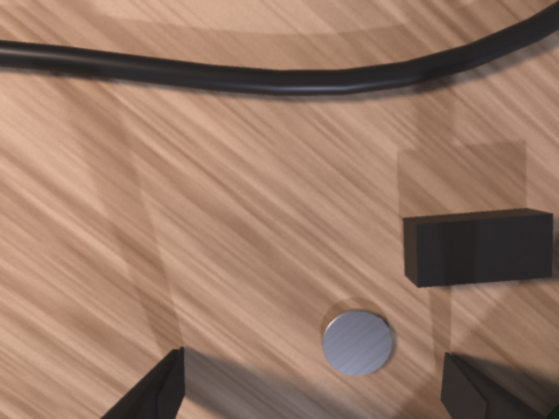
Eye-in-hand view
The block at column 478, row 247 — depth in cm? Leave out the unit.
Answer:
10.0
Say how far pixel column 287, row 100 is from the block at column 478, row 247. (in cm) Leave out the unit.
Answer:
6.5
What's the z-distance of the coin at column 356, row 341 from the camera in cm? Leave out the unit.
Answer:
11.2
